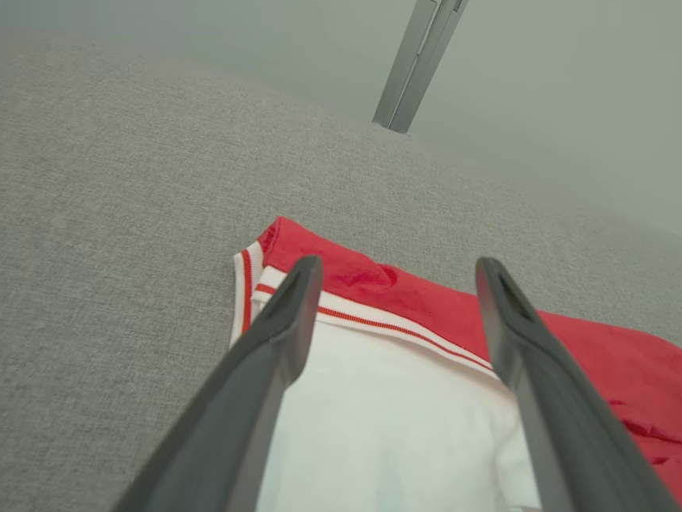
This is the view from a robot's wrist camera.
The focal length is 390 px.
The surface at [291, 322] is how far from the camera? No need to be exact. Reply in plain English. It's 83 millimeters away.
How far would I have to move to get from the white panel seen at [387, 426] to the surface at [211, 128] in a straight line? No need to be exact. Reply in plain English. It comes to 250 millimeters.
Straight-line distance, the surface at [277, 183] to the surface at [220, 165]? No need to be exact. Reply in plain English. 40 millimeters or so.
